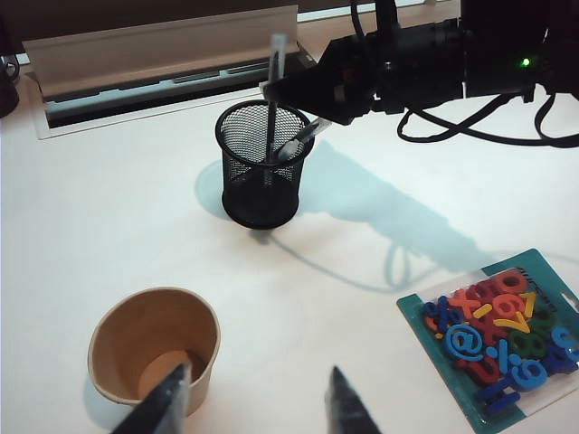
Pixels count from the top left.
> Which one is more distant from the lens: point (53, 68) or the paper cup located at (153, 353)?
point (53, 68)
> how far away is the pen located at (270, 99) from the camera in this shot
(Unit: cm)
34.6
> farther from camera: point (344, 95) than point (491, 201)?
No.
